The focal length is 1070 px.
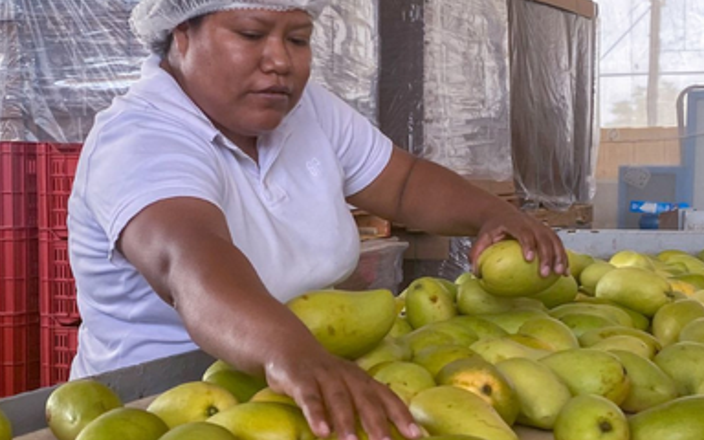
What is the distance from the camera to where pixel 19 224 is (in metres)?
3.86

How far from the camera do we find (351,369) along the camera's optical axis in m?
1.31

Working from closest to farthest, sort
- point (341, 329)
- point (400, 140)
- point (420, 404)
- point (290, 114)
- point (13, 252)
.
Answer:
point (420, 404)
point (341, 329)
point (290, 114)
point (13, 252)
point (400, 140)

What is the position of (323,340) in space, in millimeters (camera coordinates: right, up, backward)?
(-42, -177, -1571)

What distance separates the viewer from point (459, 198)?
2754 millimetres

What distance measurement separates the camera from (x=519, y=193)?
5886 mm

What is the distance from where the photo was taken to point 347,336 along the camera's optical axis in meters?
1.60

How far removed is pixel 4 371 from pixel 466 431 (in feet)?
9.53

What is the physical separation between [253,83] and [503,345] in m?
0.83

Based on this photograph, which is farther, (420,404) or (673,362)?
(673,362)

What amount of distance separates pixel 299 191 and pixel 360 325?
0.90 meters

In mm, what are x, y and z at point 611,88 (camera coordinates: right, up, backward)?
(2198, 1107, -9384)

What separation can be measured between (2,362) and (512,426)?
2.74 meters

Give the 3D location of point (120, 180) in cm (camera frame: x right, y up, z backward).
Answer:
(-42, 7, -192)

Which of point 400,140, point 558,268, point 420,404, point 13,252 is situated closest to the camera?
point 420,404

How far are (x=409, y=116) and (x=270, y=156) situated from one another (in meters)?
2.32

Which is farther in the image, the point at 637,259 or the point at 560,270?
the point at 637,259

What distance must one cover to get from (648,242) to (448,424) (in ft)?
8.04

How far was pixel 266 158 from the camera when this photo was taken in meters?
2.40

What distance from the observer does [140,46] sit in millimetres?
4002

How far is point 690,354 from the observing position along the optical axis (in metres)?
1.67

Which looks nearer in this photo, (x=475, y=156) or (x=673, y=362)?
(x=673, y=362)

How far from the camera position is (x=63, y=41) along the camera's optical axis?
4.21m
